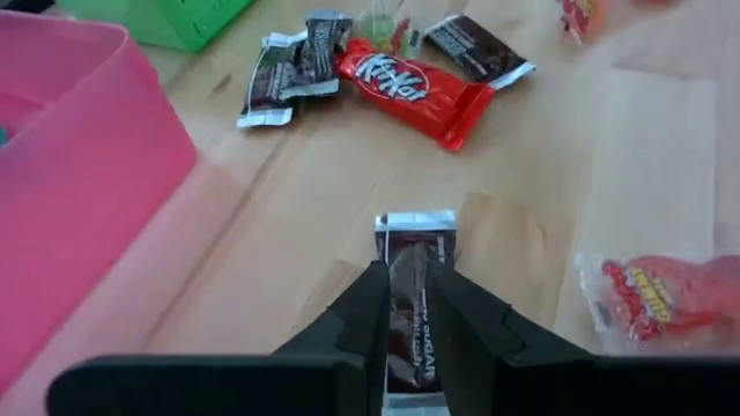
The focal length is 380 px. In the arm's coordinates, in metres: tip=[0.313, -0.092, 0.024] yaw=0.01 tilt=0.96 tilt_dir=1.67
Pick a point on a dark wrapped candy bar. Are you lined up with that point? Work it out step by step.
Dark wrapped candy bar: pixel (413, 236)
Where the gripper would land if lowered straight down: (411, 304)
Gap right in the picture ≈ 0.002 m
Gap up in the picture ≈ 0.026 m
Picture right, in the arm's axes = (cos(yaw), sin(yaw)) = (cos(0.01), sin(0.01)) = (1.000, 0.010)
Picture up, in the arm's axes = (-sin(yaw), cos(yaw)) = (-0.010, 1.000)
Move = gap right × picture right + gap up × picture up = 0.002 × (1.000, 0.010) + 0.026 × (-0.010, 1.000) = (0.002, 0.026) m
Target = tip + move = (0.313, -0.092) + (0.002, 0.026) = (0.315, -0.066) m
Length of the move = √(0.002² + 0.026²) = 0.026 m
Lined up (within 0.02 m)? 0.026 ≥ 0.02, so no
